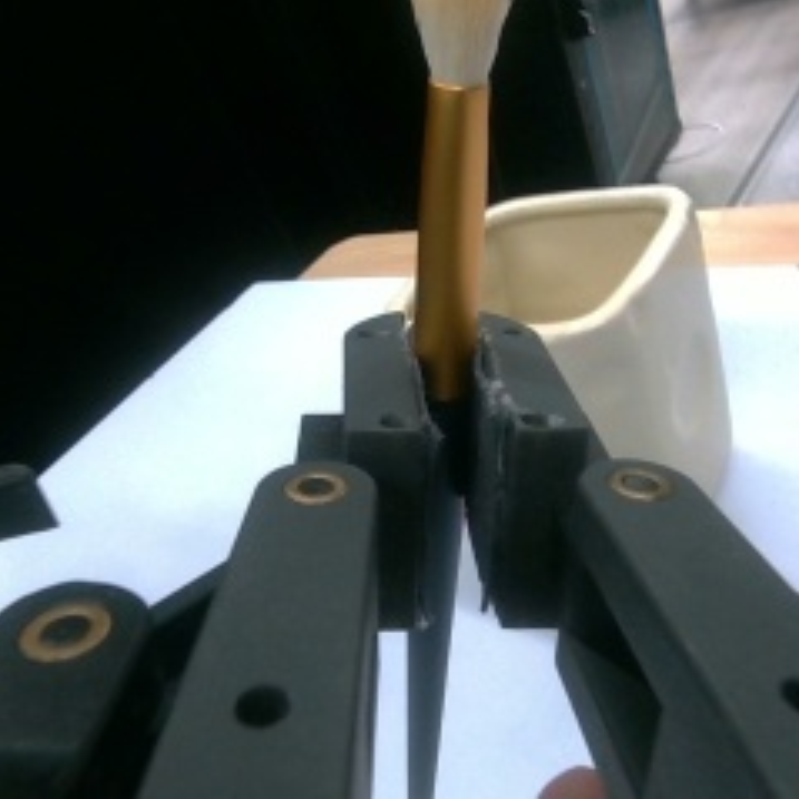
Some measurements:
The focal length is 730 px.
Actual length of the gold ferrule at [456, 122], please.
4.4 centimeters
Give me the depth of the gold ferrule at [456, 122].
9.7 centimeters
